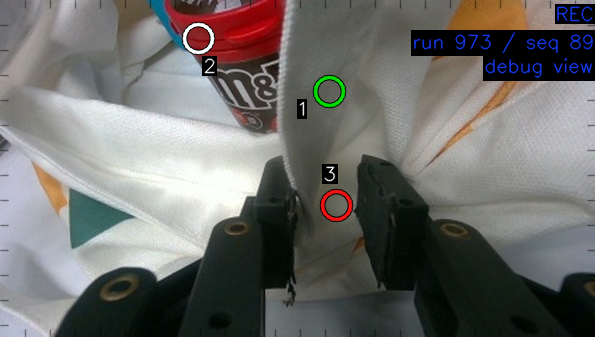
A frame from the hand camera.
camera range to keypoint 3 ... 99 mm
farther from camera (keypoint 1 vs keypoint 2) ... keypoint 2
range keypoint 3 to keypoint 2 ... 68 mm
